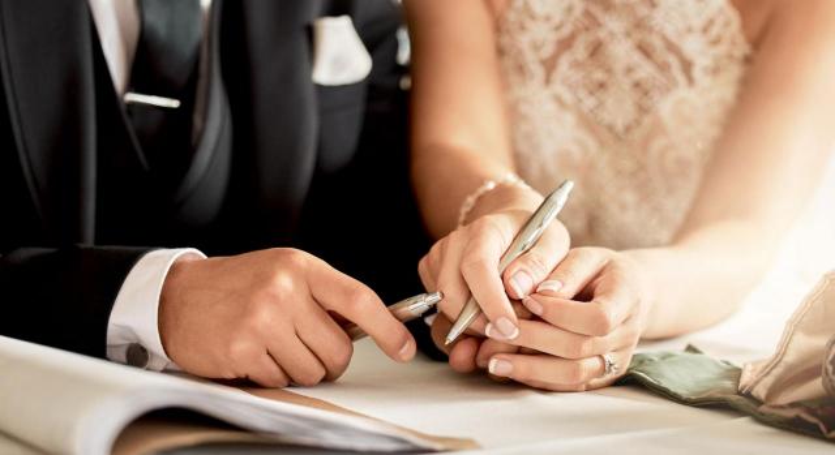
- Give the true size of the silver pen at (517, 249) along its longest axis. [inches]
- 4.9 in
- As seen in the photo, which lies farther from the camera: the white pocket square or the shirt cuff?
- the white pocket square
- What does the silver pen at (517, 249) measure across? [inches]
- 0.4 in
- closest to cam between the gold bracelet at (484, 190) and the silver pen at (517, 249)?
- the silver pen
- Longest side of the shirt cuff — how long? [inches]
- 2.8 in
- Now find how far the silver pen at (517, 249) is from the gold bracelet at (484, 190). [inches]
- 8.6 in
